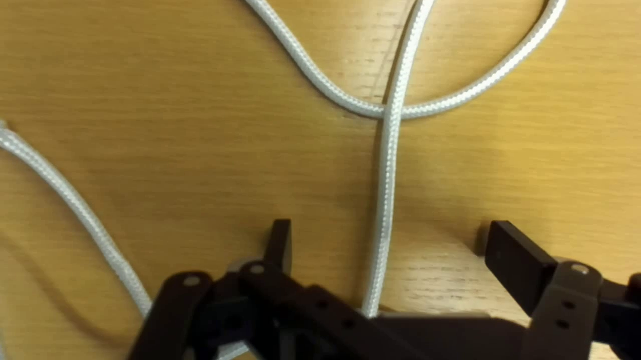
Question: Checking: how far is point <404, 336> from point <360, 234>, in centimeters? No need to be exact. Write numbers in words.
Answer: eight centimetres

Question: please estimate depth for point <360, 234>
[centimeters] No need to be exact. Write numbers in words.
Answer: seventeen centimetres

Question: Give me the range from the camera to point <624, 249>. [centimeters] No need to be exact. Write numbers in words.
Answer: sixteen centimetres

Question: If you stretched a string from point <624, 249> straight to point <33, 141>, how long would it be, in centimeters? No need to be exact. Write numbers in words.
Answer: twenty-seven centimetres

